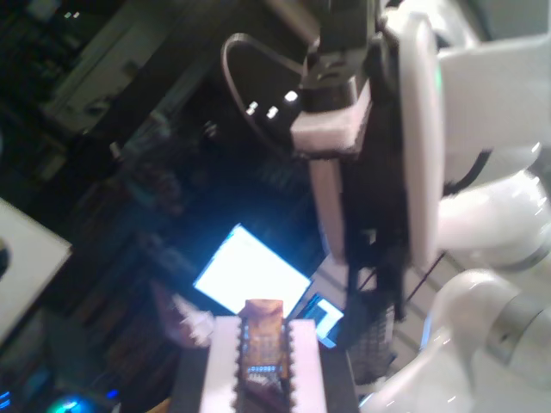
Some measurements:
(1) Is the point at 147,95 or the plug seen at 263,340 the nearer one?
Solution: the plug seen at 263,340
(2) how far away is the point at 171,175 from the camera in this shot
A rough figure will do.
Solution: roughly 8 ft
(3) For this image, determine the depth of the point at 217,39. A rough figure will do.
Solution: roughly 8 ft
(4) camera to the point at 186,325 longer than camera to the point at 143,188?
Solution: no
